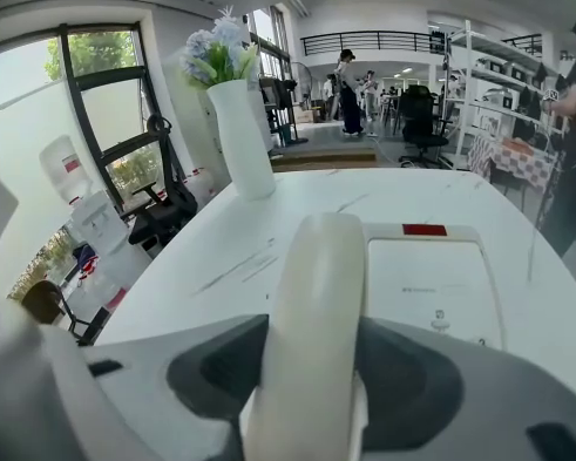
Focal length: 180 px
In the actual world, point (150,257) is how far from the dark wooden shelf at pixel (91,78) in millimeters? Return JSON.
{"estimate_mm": null}
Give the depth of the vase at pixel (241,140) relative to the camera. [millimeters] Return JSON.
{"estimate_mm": 331}
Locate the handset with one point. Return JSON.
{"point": [320, 275]}
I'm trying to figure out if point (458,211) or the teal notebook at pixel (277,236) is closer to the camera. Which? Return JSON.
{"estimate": null}
